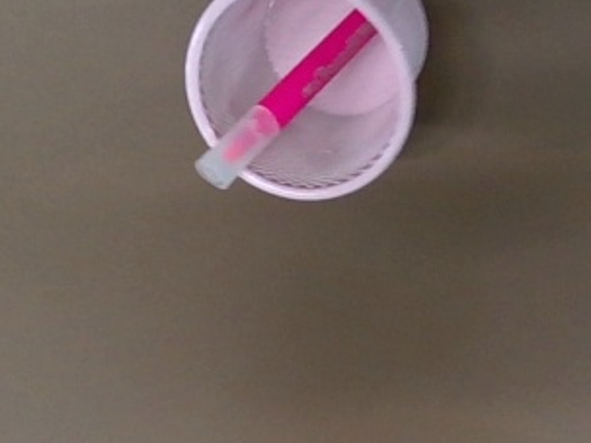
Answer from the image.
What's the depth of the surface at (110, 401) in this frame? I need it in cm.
around 53.0 cm
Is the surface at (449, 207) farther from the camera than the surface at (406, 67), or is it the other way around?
the surface at (449, 207)
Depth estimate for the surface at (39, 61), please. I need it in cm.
around 42.5 cm
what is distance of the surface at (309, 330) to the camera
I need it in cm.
around 46.4 cm
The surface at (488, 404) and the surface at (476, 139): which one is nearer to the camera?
the surface at (476, 139)
